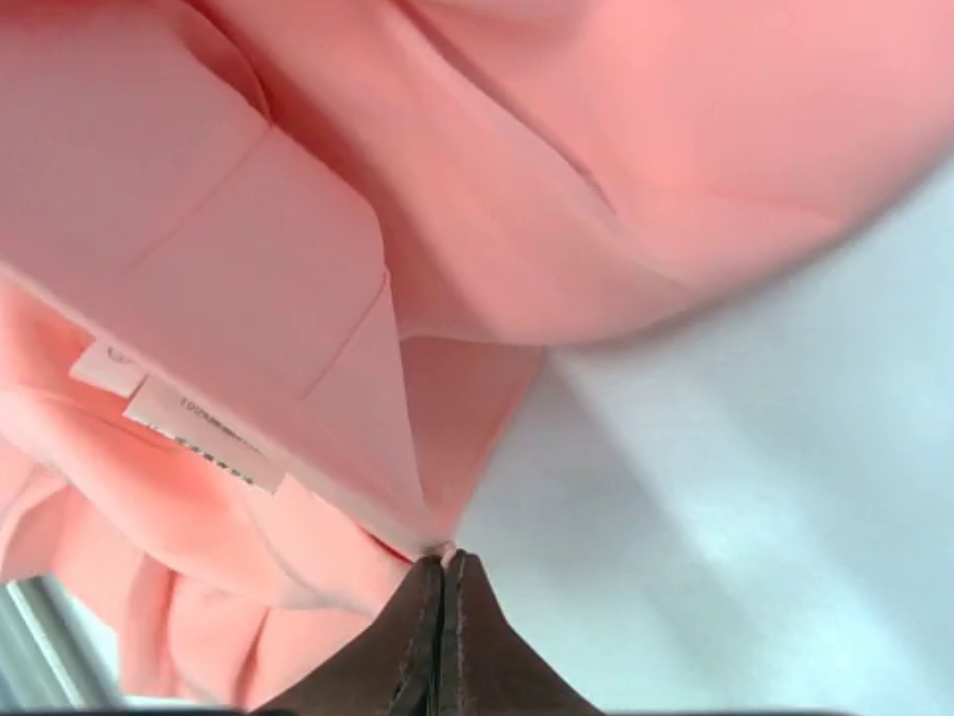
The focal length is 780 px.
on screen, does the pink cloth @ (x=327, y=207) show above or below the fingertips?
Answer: In the photo, the pink cloth @ (x=327, y=207) is above the fingertips.
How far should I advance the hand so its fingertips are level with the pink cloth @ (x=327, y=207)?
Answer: That'd be 3 in.
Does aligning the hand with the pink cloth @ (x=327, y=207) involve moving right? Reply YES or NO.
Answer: NO
